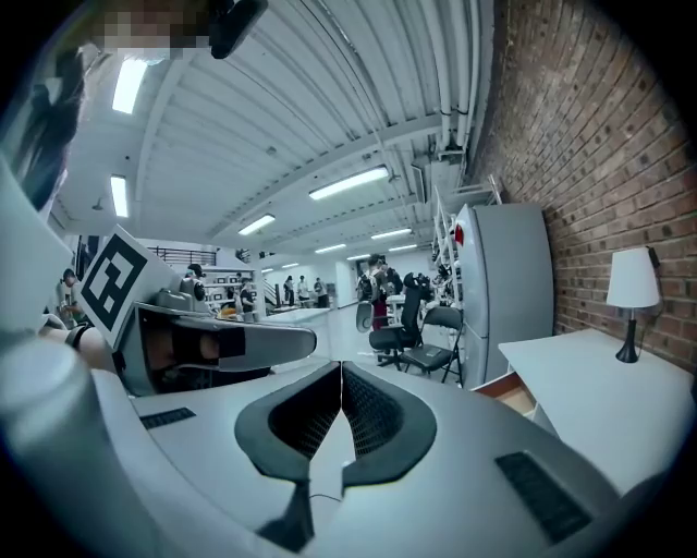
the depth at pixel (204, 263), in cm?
Roughly 372.0 centimetres from the viewpoint.
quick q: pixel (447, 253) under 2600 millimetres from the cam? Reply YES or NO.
YES
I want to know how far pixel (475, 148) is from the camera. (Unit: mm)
It's roughly 1333 millimetres from the lens.
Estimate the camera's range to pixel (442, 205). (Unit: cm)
Its depth is about 137.4 centimetres.
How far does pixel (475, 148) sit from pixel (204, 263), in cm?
Somewhere around 614.0 centimetres.
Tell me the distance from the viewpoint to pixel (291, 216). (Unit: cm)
About 357.1 centimetres from the camera.
